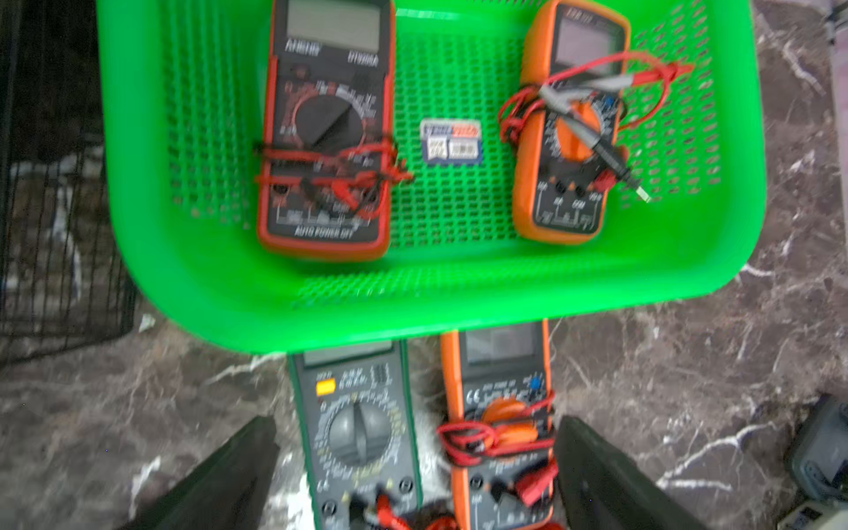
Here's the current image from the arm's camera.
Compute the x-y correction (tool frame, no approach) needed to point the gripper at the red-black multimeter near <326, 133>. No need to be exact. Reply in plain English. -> Needs 58 millimeters left and 72 millimeters up to point at the red-black multimeter near <326, 133>.
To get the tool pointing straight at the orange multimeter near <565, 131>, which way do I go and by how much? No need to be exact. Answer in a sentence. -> Move 118 millimeters right and 70 millimeters up.
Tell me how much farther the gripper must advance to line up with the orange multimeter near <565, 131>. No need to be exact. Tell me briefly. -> Around 187 millimeters forward.
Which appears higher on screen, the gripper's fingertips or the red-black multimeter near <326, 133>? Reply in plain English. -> In the photo, the red-black multimeter near <326, 133> appears higher than the gripper's fingertips.
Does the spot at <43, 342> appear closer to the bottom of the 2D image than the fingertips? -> No.
